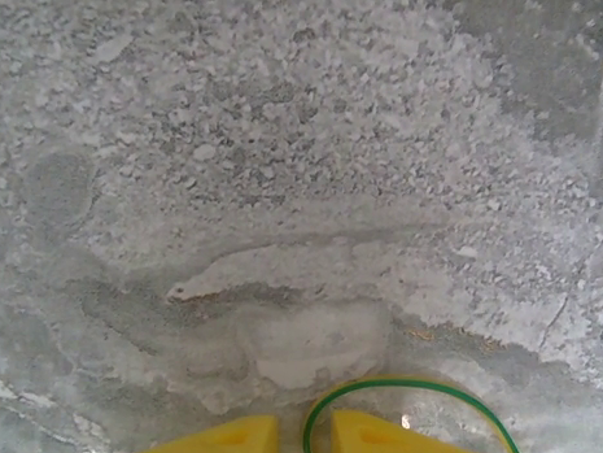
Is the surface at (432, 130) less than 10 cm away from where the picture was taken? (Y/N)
Y

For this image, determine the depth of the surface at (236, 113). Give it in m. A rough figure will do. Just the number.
0.08

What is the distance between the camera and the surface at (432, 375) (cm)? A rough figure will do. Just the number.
9

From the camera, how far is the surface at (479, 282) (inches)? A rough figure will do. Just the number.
4

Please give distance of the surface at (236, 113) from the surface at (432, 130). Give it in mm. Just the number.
32

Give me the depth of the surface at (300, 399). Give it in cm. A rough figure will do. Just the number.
9

